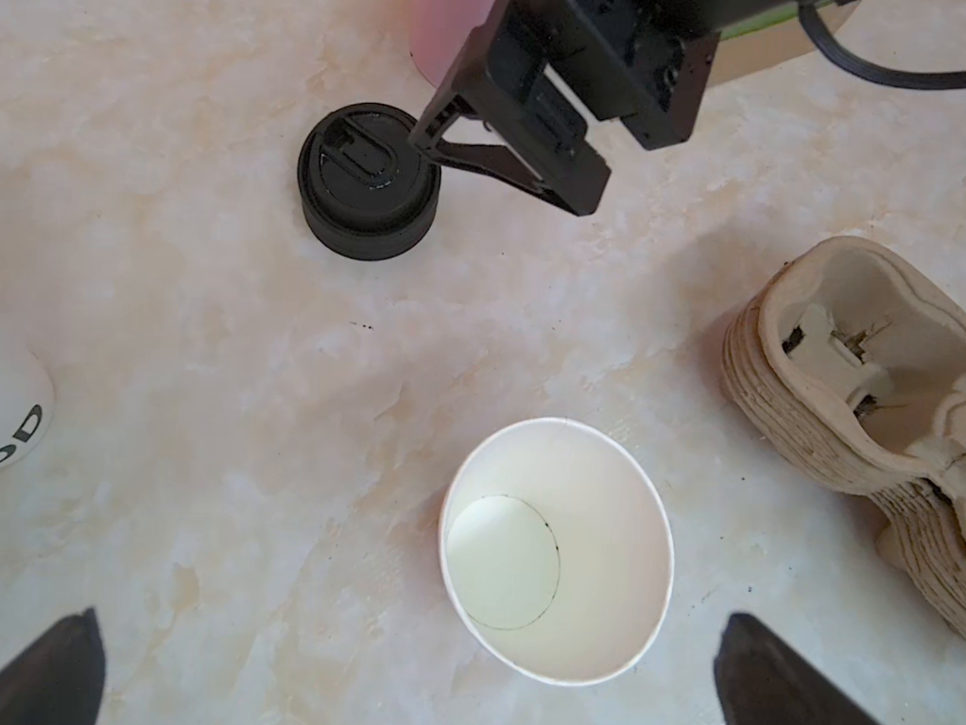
In this photo, which way should my eyes move to go from the black lid to the white paper cup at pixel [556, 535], left or right?
=> right
If you average the pixel positions of the black lid and the white paper cup, is the result to the left or right of the black lid?
=> right
